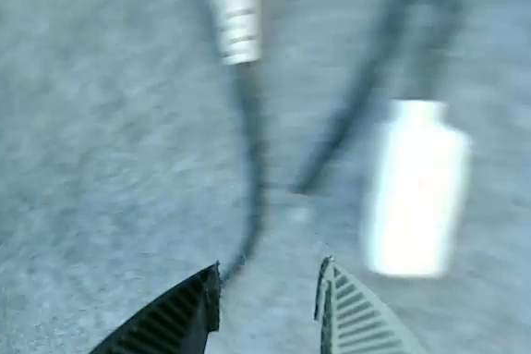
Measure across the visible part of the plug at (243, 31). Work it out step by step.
Actual size ≈ 1.5 cm
Edges: (218, 31), (260, 31)
Apparent size = 260 - 218 = 42 px
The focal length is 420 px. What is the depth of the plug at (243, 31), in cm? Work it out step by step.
Depth = focal length × actual size / apparent size = 420 × 1.5 / 42 = 15.0 cm
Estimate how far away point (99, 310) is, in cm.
19.1
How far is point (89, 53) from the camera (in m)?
0.150
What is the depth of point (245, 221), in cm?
16.9
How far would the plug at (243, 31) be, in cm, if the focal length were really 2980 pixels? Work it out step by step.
Depth = focal length × actual size / apparent size = 2980 × 1.5 / 42 = 106.4 cm
